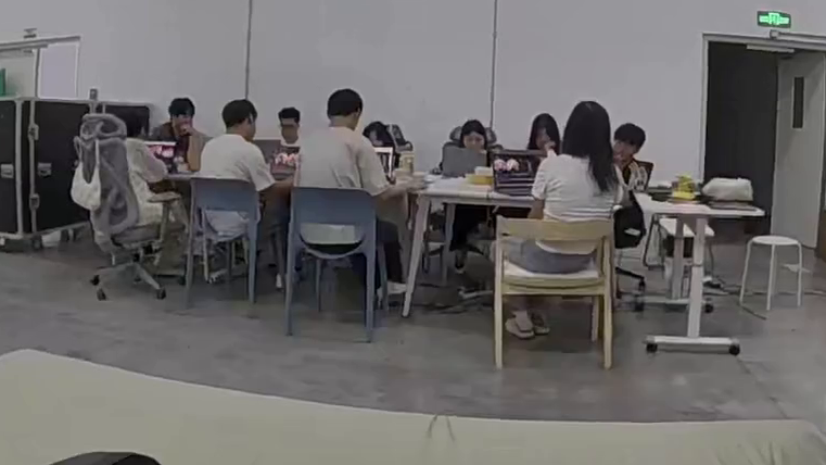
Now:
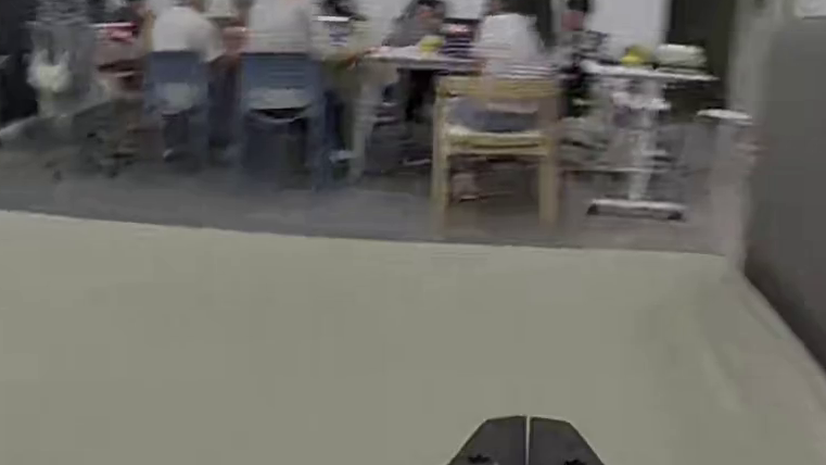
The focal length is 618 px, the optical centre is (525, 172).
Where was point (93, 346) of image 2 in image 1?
out of view
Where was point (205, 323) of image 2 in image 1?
out of view
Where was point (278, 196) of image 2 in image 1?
[331, 329]
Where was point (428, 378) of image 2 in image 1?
out of view
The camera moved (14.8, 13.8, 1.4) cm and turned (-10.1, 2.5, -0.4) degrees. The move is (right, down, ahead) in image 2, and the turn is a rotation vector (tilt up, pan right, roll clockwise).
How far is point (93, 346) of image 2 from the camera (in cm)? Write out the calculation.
In image 1: out of view, so can't triangulate
Depth by eye ≈ 73.0 cm
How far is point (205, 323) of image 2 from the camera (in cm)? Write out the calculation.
In image 1: out of view, so can't triangulate
Depth by eye ≈ 84.8 cm
